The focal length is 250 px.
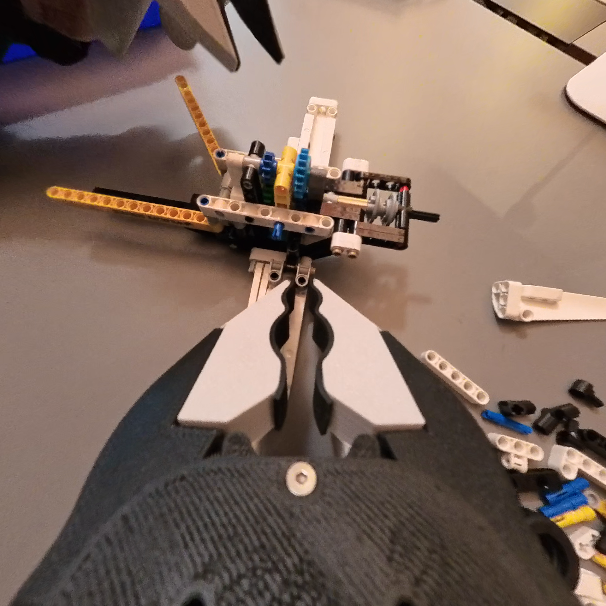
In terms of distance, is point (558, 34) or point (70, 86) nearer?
point (70, 86)

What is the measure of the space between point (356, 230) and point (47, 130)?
0.892ft

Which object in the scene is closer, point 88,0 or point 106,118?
point 88,0

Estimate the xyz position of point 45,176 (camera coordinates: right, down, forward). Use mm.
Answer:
(-197, -97, 194)

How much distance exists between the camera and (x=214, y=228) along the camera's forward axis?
0.479ft

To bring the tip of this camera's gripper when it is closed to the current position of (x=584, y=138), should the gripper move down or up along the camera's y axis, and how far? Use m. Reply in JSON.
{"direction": "up", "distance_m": 0.125}

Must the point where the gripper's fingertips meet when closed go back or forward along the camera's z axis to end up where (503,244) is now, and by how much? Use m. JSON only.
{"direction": "forward", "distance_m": 0.027}

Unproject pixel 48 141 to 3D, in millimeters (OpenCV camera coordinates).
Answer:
(-205, -130, 205)

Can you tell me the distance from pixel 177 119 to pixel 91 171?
0.266ft

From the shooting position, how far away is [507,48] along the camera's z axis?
0.254 meters

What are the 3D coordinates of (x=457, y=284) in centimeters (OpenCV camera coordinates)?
(10.3, -1.2, 16.9)

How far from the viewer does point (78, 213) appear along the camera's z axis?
0.601 feet

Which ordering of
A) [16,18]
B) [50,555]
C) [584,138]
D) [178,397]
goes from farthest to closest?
[584,138]
[16,18]
[178,397]
[50,555]

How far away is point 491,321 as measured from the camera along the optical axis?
0.161 metres

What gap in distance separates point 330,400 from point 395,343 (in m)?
0.033

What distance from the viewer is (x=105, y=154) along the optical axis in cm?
20.2

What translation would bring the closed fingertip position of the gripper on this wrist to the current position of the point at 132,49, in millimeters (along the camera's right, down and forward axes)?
(-165, -231, 94)

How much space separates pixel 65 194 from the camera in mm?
149

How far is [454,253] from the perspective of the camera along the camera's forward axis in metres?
0.177

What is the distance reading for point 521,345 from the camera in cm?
15.6

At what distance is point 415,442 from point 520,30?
42.6 centimetres

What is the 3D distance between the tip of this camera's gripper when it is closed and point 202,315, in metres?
0.068

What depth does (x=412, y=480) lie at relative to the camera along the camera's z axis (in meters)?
0.050

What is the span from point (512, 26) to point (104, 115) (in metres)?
0.413

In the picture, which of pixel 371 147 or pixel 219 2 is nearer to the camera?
pixel 219 2

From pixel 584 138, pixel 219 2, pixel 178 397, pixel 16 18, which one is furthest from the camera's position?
pixel 584 138

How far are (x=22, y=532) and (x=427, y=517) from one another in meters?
0.190
